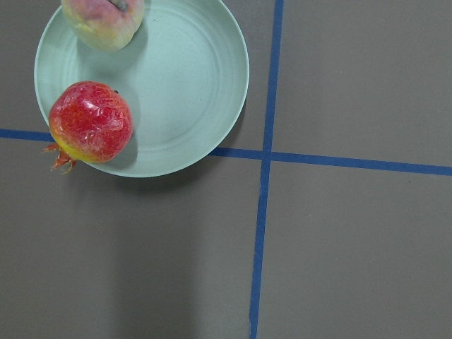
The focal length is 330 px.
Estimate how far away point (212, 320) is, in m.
0.366
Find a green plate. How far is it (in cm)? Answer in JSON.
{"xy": [181, 73], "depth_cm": 37.6}
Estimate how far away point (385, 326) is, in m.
0.368
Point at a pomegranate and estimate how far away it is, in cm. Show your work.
Position in the image: (90, 118)
Endpoints: (50, 132), (130, 112)
Apparent size = sqrt((130 - 50)**2 + (132 - 112)**2) = 82 px
Real size ~ 7.5 cm
Depth = focal length * real size / apparent size = 330 * 7.5 / 82 = 30.2 cm
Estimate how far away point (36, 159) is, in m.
0.374
